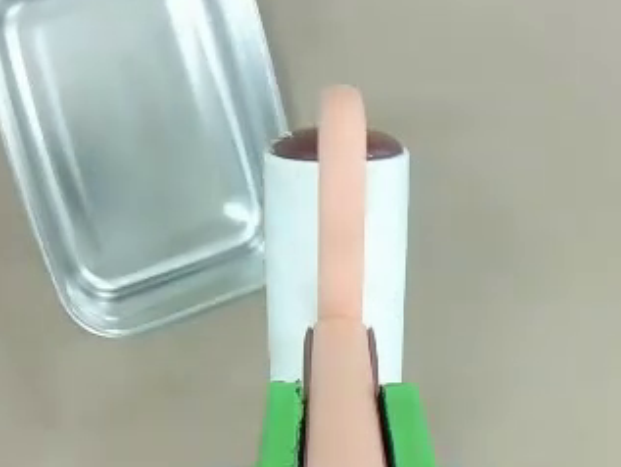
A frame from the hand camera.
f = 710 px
The camera sees the spot at <206, 320> at a depth of 16.0 inches.
The camera sees the spot at <447, 389> at a depth of 18.6 inches.
The camera sees the spot at <75, 230> at a depth of 14.5 inches.
The camera sees the spot at <388, 77> at a depth of 16.5 inches.
